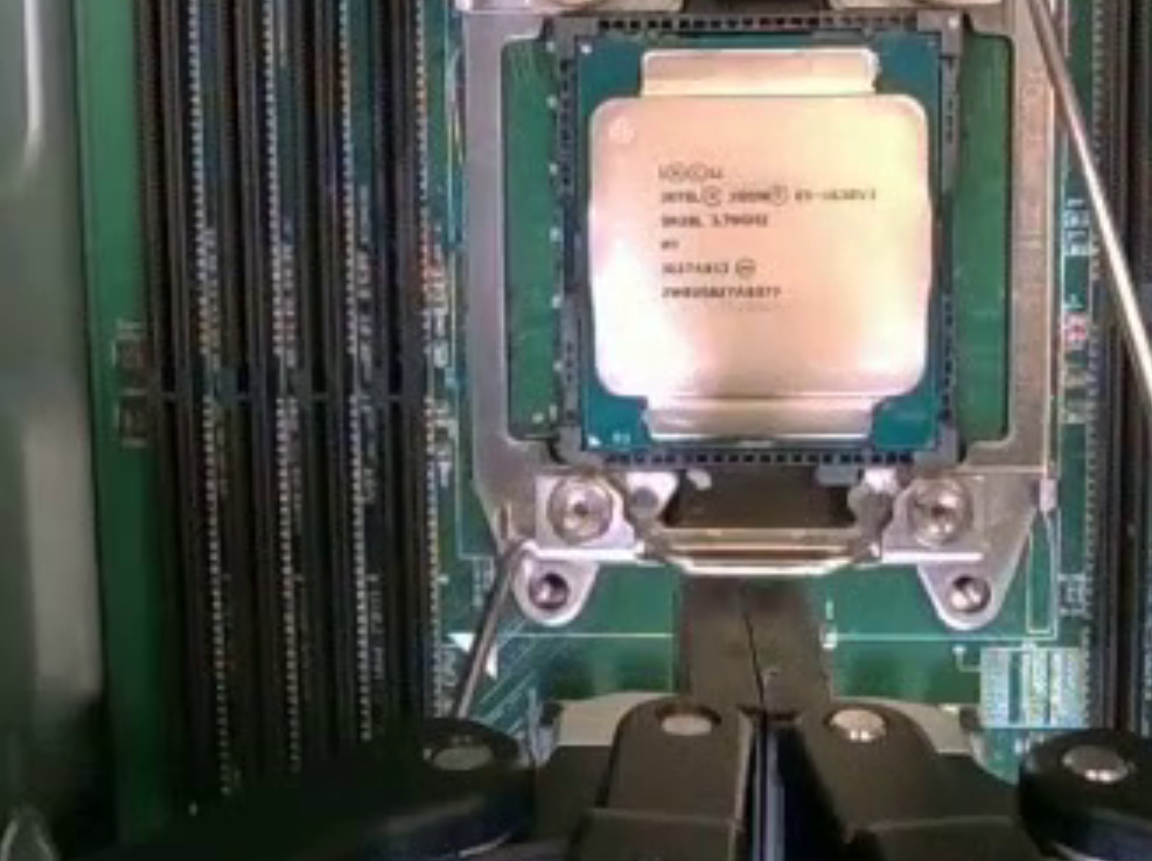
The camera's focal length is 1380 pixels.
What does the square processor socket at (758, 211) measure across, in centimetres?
4.4
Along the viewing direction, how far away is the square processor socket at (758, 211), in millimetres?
176
